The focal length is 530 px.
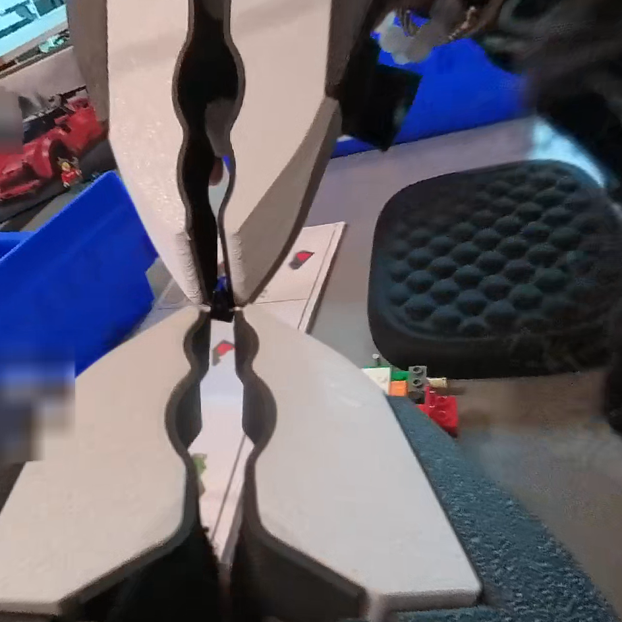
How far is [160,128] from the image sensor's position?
5.47 inches

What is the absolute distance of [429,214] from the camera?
13.87 inches

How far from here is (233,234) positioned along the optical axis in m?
0.133

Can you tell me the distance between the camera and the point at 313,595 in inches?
2.62

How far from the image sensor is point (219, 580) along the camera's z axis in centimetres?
20.2

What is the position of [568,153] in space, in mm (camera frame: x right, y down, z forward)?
(169, -107, 411)

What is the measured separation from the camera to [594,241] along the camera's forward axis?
0.297 meters

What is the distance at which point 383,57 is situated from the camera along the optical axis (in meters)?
0.400

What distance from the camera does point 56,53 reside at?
0.593 m

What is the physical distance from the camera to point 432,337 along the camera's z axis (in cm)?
26.9
